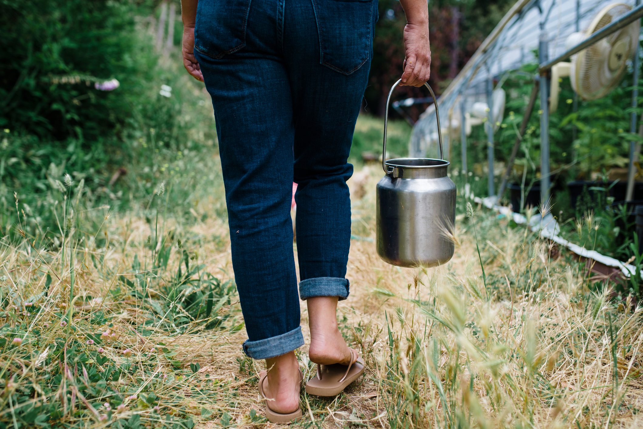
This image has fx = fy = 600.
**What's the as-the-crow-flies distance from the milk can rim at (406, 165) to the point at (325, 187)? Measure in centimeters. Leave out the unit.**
17.5

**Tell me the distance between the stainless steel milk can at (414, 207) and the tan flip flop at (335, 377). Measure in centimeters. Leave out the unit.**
38.0

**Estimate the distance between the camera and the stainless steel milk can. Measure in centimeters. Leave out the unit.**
125.3

